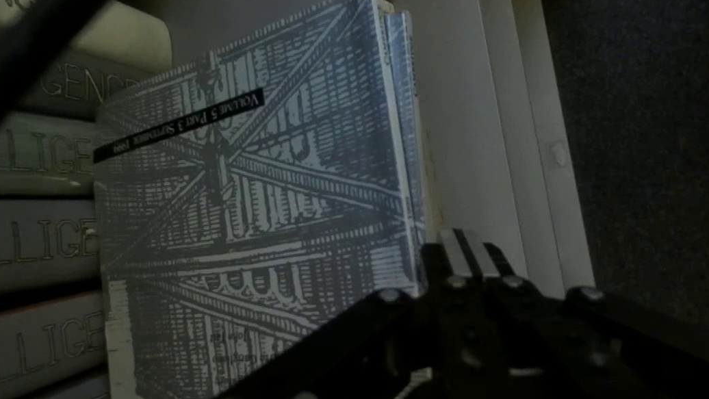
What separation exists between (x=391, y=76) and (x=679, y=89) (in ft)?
4.24

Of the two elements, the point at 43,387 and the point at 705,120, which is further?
the point at 705,120

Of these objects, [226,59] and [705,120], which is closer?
[226,59]

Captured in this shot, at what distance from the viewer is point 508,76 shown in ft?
2.99

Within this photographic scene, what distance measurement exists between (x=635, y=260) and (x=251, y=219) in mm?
1273

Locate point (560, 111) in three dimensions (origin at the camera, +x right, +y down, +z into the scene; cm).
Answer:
(54.1, -23.0, 121.9)

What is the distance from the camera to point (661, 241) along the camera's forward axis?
46.01 inches

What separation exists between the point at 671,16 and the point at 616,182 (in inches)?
17.04

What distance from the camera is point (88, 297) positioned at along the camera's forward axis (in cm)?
24.6

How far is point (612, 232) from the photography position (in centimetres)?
122.4

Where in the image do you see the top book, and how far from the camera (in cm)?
(246, 188), 20.2 cm

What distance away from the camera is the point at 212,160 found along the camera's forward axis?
212mm

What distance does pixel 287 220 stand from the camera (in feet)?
0.63

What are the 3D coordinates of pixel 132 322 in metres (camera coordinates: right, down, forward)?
(-0.112, 0.062, 0.238)

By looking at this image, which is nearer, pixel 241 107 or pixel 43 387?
pixel 241 107

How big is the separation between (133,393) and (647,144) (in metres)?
1.31

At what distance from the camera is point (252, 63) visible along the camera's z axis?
201mm

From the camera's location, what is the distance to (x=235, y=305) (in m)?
0.20
